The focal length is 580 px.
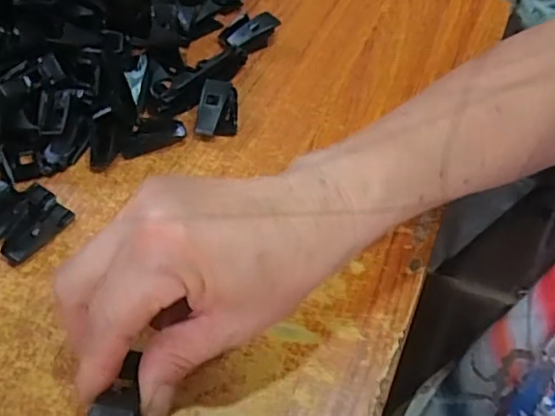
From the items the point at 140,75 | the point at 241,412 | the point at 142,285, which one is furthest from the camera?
the point at 140,75

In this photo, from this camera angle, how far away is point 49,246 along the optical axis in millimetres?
316

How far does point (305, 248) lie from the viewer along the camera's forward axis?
238 millimetres

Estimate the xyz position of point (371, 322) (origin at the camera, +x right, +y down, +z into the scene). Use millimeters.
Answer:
(47, 57, 305)

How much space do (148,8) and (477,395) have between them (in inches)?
12.99

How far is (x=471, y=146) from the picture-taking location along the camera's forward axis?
0.956 feet

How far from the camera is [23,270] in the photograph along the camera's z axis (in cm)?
30.6

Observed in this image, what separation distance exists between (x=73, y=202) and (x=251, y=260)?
0.156m

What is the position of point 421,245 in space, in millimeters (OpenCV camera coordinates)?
(79, 20, 334)

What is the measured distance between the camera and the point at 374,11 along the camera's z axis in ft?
1.534

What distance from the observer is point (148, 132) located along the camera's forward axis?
364 mm

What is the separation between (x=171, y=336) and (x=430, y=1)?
37.4cm

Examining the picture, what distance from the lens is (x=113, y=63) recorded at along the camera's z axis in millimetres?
376

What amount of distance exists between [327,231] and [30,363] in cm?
15.7

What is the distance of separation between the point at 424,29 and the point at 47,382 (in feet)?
1.210

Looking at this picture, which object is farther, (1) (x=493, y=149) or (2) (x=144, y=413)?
(1) (x=493, y=149)

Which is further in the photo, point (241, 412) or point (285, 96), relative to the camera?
point (285, 96)

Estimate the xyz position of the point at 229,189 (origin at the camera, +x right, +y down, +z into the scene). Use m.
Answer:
(-0.021, -0.008, 0.246)

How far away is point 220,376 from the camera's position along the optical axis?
11.04 inches

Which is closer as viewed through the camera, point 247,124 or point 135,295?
point 135,295

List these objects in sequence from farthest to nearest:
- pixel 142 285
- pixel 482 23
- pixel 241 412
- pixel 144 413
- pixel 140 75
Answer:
pixel 482 23 → pixel 140 75 → pixel 241 412 → pixel 144 413 → pixel 142 285

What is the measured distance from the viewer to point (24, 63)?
0.349 m

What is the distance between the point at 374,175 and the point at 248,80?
0.584ft
